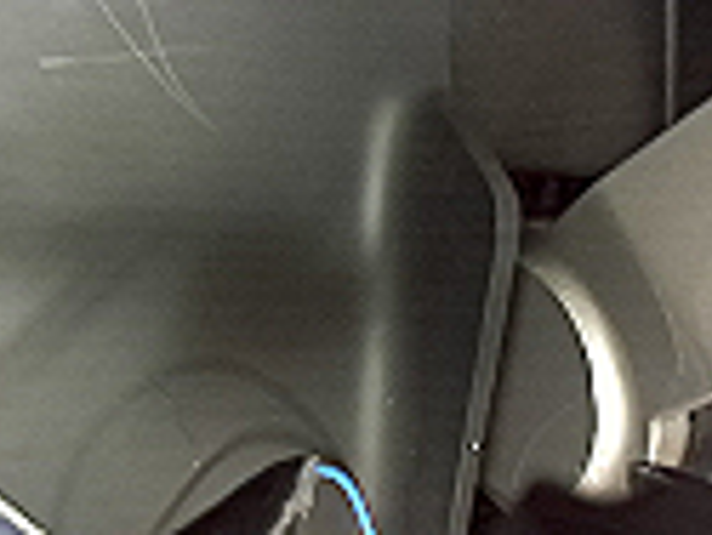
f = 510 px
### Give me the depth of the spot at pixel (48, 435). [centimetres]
16.4 centimeters.

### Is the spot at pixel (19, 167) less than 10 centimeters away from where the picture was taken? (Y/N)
N.

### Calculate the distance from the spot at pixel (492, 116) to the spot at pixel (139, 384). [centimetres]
19.8 centimeters.

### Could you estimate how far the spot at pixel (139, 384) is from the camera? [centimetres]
17.5 centimeters.

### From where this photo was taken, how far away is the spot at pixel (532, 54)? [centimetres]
25.9 centimeters.

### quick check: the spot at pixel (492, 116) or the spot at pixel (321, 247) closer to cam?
The spot at pixel (321, 247).

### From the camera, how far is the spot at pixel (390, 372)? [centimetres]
21.0 centimeters.

